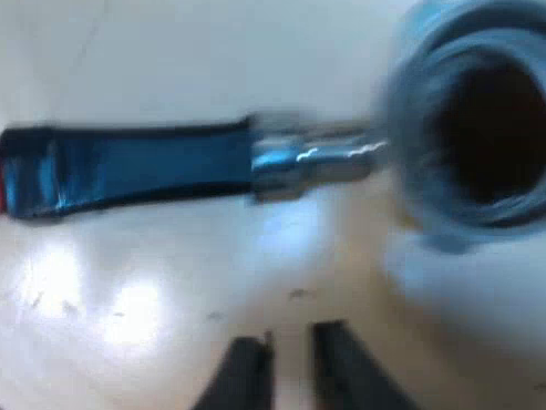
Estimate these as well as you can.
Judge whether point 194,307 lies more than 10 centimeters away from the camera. yes
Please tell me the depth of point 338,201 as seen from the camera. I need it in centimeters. About 20.2 centimeters.
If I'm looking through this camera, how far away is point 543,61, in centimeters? The camera is 18.7 centimeters from point 543,61.
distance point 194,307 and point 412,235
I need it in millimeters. Best guess: 70 millimeters.
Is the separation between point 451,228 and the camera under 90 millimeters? no
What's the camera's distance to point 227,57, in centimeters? I'd estimate 20.4 centimeters.
